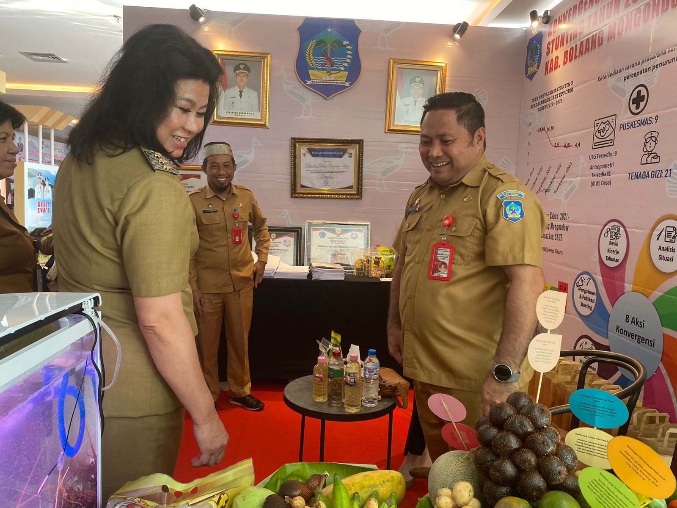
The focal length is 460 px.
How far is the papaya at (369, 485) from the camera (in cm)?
97.9
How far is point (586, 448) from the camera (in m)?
0.829
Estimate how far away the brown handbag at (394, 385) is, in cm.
216.2
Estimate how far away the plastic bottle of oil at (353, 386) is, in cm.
199.8
